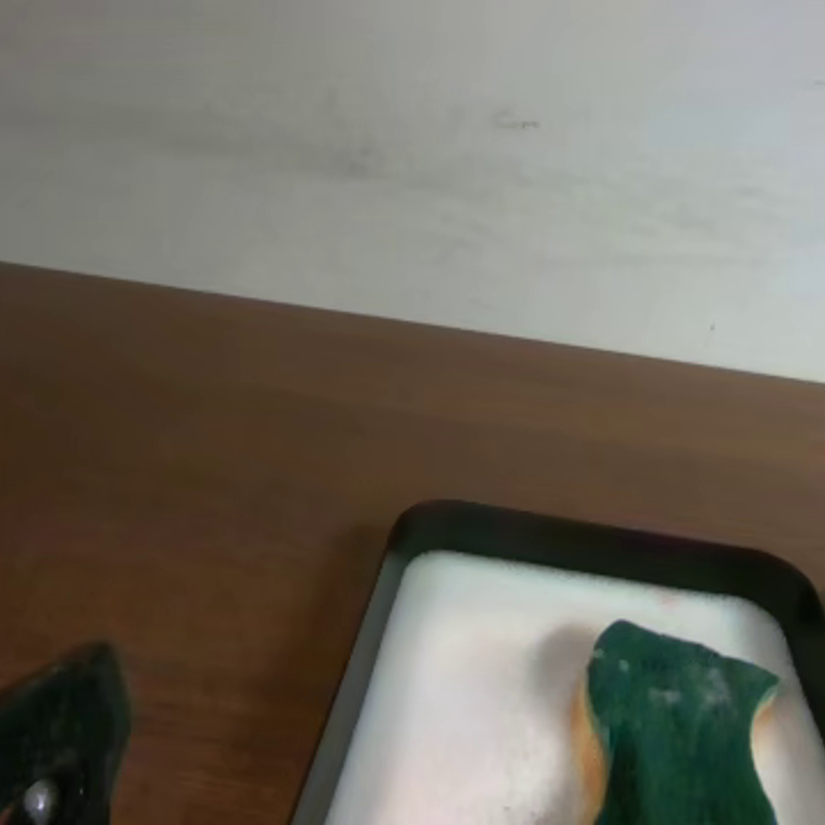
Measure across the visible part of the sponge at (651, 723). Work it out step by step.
Actual size: about 6.0 cm
Edges: (587, 723), (752, 723)
Apparent size = 752 - 587 = 165 px
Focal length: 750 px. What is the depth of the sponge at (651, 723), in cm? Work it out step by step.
Distance = focal length * actual size / apparent size = 750 * 6.0 / 165 = 27.3 cm
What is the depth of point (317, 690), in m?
0.294
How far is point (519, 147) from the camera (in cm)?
56.6
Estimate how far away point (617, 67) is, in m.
0.535
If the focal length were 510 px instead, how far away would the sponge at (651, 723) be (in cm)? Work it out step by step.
Distance = focal length * actual size / apparent size = 510 * 6.0 / 165 = 18.5 cm
